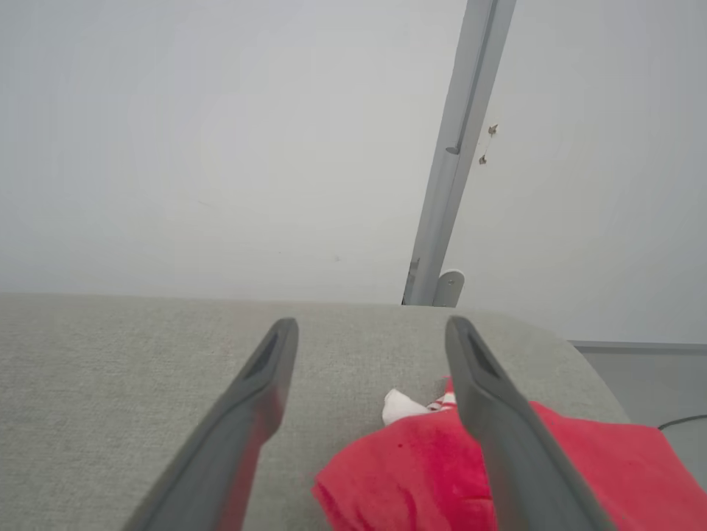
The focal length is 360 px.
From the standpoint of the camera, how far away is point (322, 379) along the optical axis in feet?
0.944

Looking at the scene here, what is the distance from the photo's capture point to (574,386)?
313 millimetres

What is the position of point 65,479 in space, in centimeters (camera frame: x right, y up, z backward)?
(-16.9, -12.6, -20.8)

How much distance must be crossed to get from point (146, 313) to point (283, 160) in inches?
9.42

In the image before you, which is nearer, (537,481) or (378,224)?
(537,481)

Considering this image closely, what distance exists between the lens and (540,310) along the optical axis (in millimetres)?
715

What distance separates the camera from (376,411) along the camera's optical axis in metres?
0.269

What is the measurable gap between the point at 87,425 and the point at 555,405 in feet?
1.139

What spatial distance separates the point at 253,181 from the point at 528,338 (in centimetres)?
37.3

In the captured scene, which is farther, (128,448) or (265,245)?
(265,245)

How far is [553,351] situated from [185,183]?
46.3 centimetres

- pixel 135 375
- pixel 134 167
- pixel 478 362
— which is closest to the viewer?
pixel 478 362

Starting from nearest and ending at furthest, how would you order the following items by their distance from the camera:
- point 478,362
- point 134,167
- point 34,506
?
point 478,362, point 34,506, point 134,167

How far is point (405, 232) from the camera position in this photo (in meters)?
0.554

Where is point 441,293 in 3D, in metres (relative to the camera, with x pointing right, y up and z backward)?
(0.164, -0.054, -0.668)

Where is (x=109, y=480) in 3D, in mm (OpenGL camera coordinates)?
(-144, -127, -211)

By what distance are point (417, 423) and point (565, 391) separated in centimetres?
17.1

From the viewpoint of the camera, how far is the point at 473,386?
81mm

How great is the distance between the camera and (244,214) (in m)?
0.491

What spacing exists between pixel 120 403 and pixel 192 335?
7.5 cm

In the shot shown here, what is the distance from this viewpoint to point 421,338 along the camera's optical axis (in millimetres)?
339

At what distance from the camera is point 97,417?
9.59 inches
